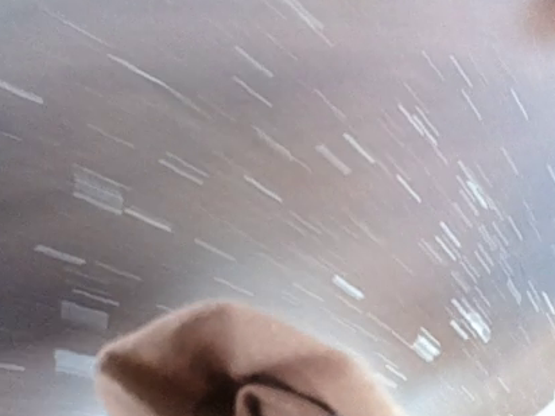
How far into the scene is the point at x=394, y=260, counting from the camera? 25.3 cm.
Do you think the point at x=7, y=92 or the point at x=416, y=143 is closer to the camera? The point at x=7, y=92.
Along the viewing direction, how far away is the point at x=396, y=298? 25.0 cm.
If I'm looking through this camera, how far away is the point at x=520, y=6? 35.4 cm.
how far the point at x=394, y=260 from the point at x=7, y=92 22.4 cm.
